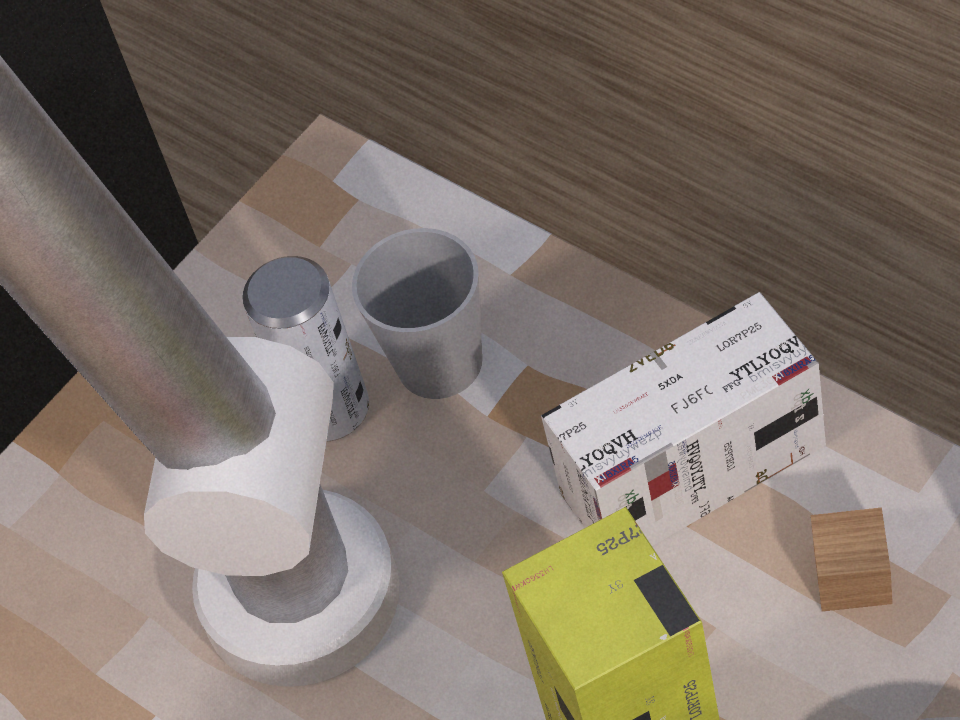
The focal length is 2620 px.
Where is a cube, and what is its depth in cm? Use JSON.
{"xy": [852, 559], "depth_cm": 150.4}
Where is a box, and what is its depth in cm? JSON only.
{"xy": [690, 423], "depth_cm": 151.4}
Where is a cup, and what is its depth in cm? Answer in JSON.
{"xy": [421, 296], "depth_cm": 166.7}
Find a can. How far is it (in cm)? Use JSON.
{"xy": [311, 327], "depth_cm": 155.8}
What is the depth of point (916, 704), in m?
1.49
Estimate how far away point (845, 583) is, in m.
1.51
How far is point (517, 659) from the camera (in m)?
1.55
